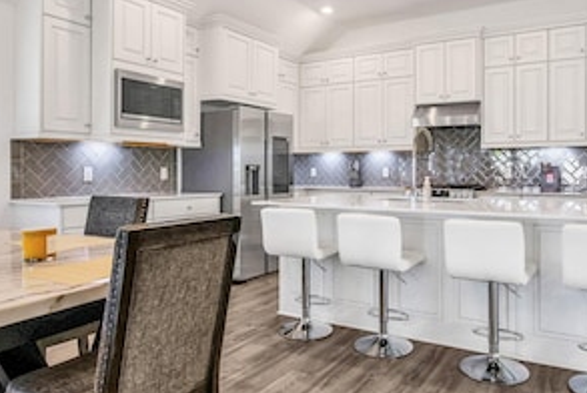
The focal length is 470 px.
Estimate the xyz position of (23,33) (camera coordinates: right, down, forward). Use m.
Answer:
(-2.09, -1.31, 3.90)

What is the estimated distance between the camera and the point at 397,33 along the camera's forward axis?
5749 mm

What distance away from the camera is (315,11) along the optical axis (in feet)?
17.8

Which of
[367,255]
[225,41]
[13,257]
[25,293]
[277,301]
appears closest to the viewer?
[25,293]

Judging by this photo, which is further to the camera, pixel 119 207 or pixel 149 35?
pixel 149 35

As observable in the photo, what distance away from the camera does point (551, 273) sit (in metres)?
2.65

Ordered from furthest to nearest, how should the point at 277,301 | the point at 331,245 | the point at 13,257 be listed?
the point at 277,301
the point at 331,245
the point at 13,257

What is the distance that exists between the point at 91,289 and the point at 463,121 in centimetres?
445

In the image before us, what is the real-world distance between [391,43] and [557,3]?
1.87m

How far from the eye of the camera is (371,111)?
5.72 m

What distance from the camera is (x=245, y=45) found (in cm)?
522

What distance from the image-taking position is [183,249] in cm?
143

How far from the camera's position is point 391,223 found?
2.66 metres

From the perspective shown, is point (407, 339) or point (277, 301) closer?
point (407, 339)

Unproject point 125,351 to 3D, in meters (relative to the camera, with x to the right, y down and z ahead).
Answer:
(-0.45, 0.42, 1.39)

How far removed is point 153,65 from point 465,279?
10.6ft

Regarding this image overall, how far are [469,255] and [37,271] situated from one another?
6.37 ft

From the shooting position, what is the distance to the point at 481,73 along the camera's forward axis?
4.93 m

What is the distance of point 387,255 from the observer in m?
2.70

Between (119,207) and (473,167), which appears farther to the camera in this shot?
(473,167)

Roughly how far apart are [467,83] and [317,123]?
1.99 metres

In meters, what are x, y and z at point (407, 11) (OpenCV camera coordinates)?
(1.38, -2.21, 5.34)

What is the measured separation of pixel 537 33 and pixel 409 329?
346cm
